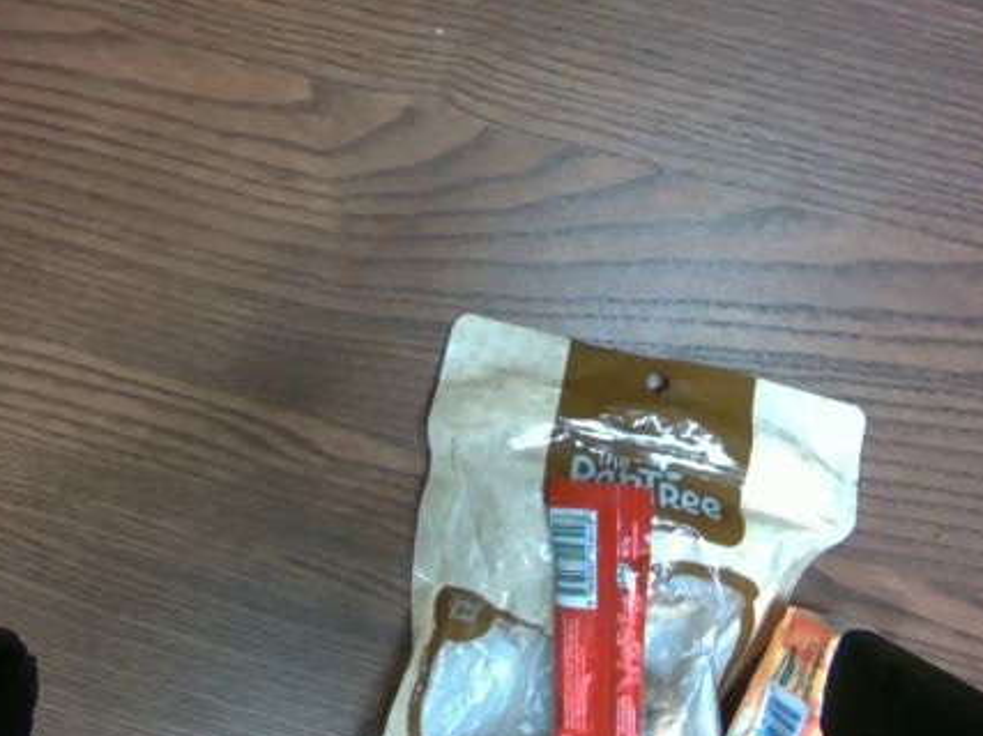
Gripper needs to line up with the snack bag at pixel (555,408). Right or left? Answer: right
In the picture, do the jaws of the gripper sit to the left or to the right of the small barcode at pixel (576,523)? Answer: left
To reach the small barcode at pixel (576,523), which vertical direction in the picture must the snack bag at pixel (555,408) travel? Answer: down
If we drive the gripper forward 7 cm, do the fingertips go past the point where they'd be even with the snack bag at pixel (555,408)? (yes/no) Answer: no
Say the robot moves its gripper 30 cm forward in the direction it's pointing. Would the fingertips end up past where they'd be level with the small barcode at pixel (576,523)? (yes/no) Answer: yes
